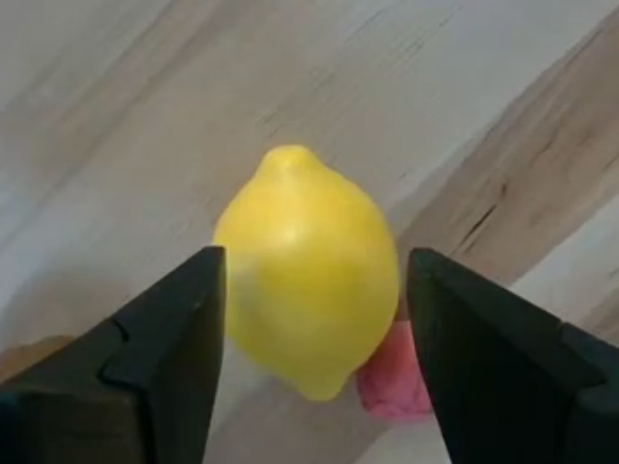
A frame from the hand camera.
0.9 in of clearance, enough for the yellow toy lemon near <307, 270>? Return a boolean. false
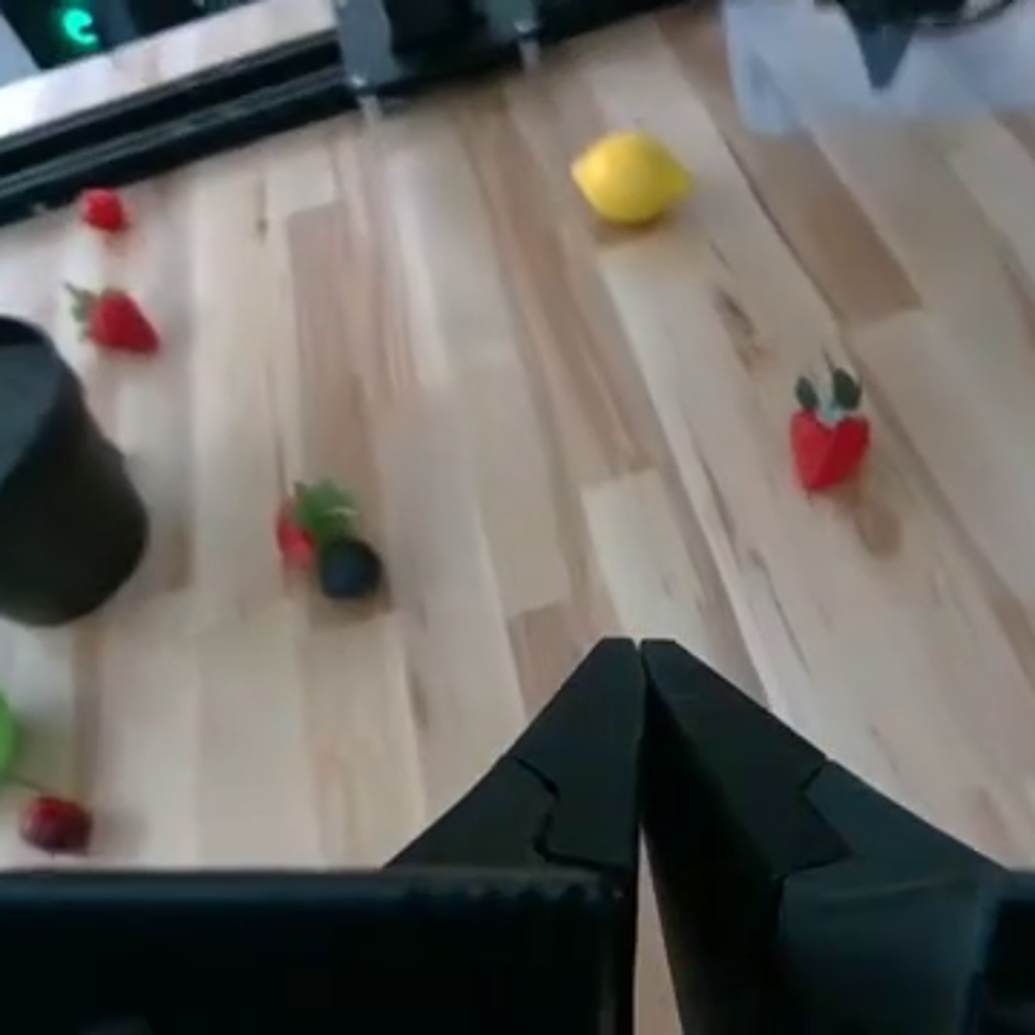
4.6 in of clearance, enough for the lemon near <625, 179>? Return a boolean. true
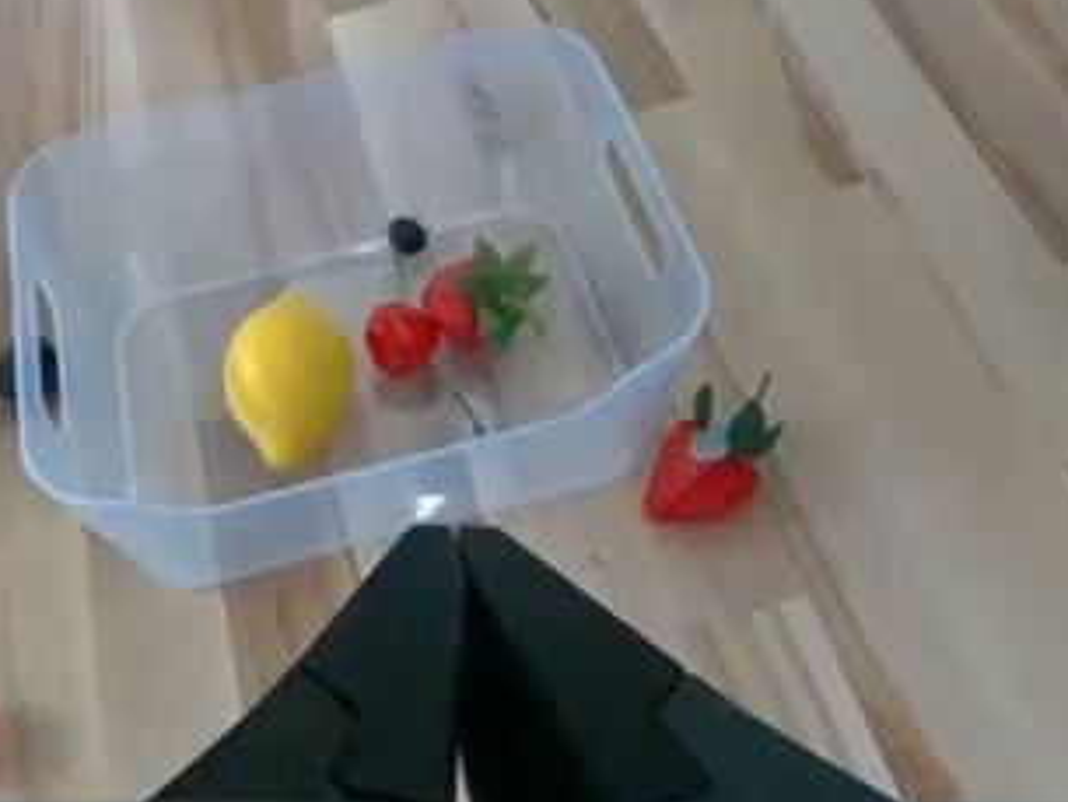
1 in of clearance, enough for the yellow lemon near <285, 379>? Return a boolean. false
